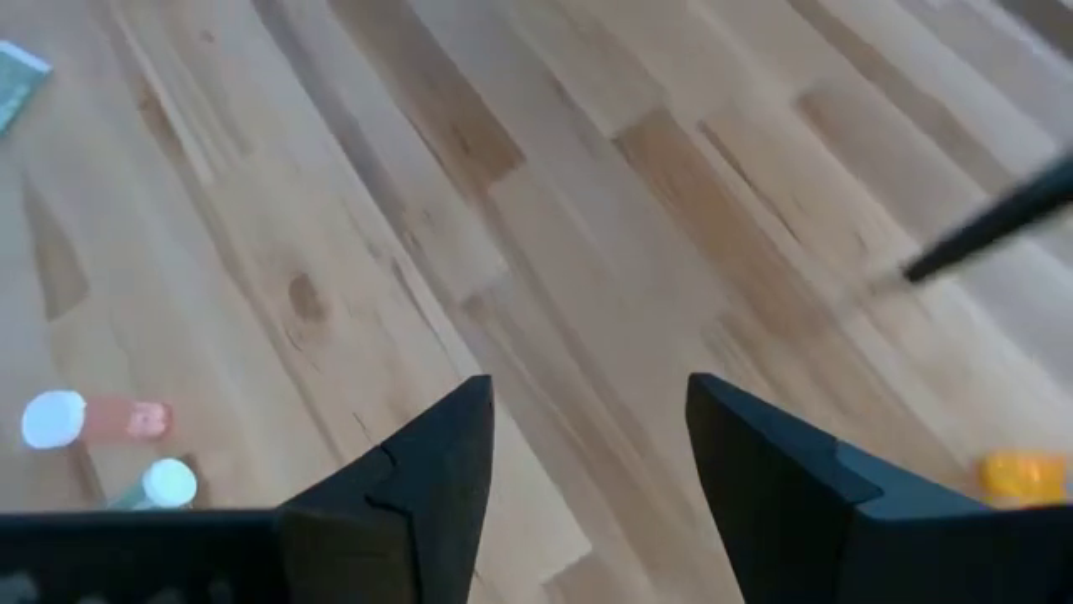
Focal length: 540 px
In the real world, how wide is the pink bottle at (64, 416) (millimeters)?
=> approx. 23 mm
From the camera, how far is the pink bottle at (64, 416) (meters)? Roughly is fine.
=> approx. 0.25 m
